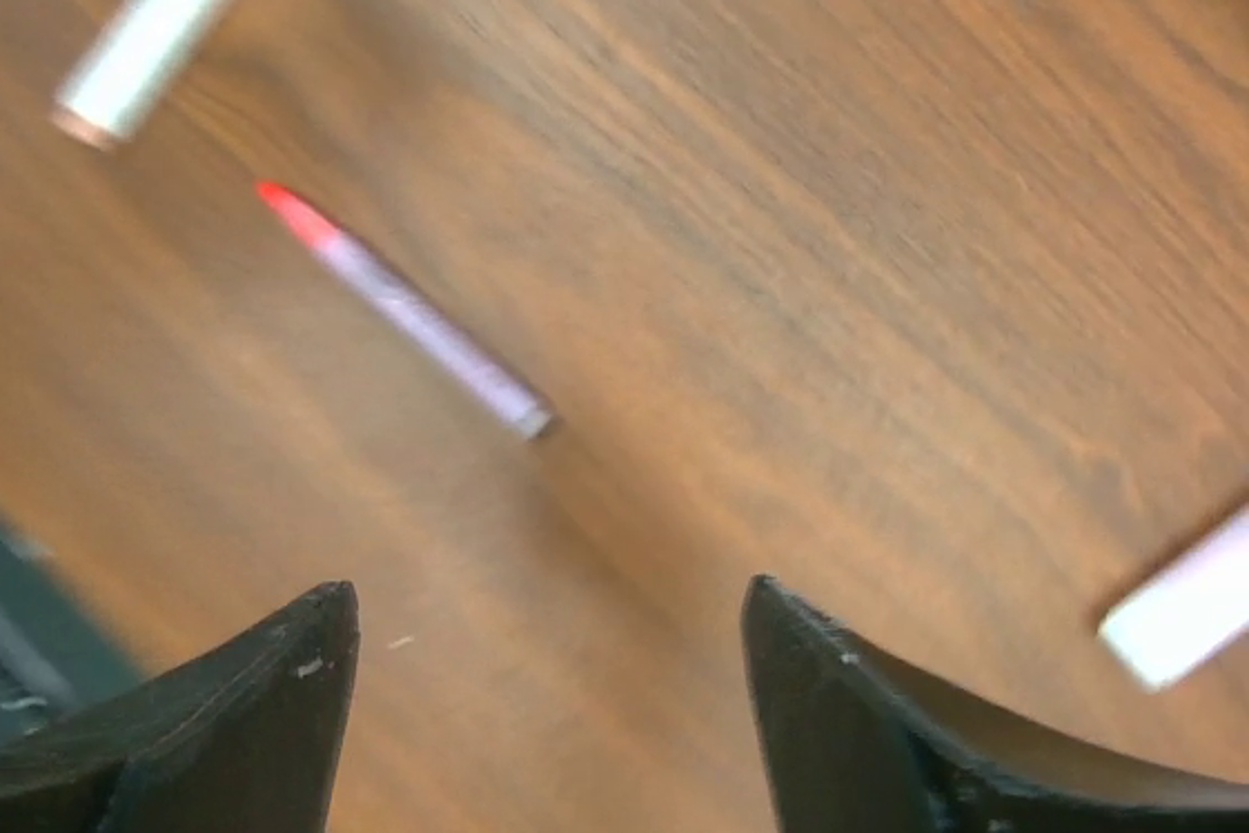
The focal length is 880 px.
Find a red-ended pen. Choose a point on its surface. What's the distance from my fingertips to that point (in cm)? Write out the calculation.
Where the fingertips would meet: at (545, 600), depth ~ 14.9 cm
Red-ended pen: at (404, 308), depth ~ 24.6 cm
Forward = object depth - fingertip depth = 24.6 - 14.9 = 9.7 cm
Right of the fingertips ~ -4.1 cm
Down from the fingertips ~ -7.0 cm
Distance = sqrt(forward**2 + right**2 + down**2) = sqrt(9.7**2 + (-4.1)**2 + (-7.0)**2) = 12.6 cm
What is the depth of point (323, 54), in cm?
24.7
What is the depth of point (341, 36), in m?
0.25
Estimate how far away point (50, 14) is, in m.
0.25
